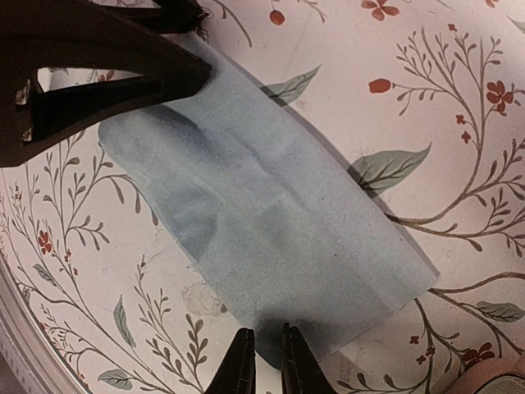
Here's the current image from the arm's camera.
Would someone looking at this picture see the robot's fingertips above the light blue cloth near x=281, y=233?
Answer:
No.
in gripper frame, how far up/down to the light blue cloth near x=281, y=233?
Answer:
You'd move 34 millimeters up.
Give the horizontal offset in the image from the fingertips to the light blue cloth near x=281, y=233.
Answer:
Should be 5 millimeters right.
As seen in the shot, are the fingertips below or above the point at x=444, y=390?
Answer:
The fingertips appear above the point at x=444, y=390 in the shot.
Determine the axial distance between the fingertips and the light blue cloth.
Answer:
I'd say 19 millimeters.
